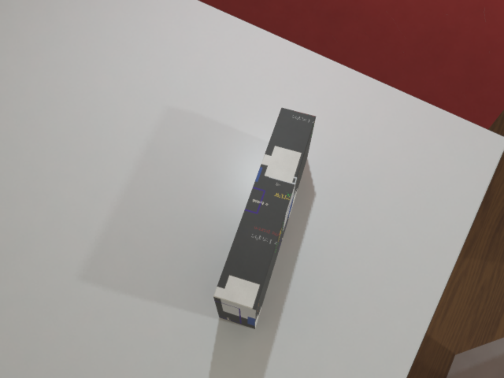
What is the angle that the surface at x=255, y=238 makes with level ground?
approximately 0°
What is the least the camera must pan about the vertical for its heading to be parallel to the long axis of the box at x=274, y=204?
approximately 17°
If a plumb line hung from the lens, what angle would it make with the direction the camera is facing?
approximately 28°
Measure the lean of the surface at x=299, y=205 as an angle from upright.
approximately 90°
